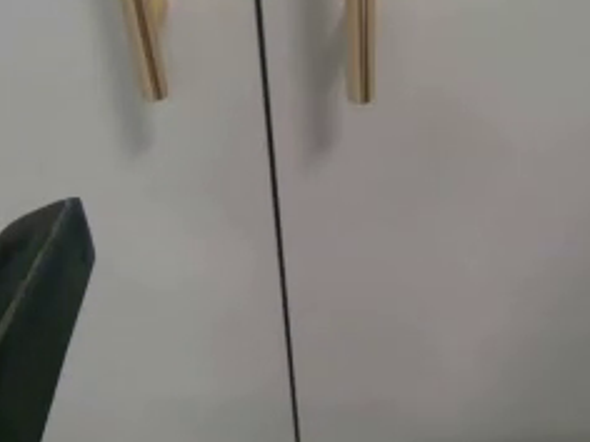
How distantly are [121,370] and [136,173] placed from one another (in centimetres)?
14.8

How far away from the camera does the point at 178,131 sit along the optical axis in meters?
0.350

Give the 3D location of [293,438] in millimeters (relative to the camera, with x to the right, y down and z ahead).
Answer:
(-1, 139, 509)

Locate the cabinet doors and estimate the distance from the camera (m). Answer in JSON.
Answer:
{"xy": [541, 173], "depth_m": 0.358}

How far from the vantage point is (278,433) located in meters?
0.506

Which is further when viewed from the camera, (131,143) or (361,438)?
(361,438)

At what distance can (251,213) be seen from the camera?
38.0cm

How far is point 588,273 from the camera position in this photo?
1.311 ft

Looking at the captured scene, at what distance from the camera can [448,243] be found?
38.9 centimetres

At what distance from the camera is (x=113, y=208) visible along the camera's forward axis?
380 millimetres

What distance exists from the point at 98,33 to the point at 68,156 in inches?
2.53

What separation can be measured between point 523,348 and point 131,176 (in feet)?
0.762

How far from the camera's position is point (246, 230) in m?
0.388

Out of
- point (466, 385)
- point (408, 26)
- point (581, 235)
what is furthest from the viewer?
point (466, 385)

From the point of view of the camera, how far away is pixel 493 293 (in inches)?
16.22

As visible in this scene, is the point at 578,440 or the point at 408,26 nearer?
the point at 408,26

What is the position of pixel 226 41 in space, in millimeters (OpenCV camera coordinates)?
(-27, -70, 320)

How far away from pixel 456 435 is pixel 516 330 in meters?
0.107
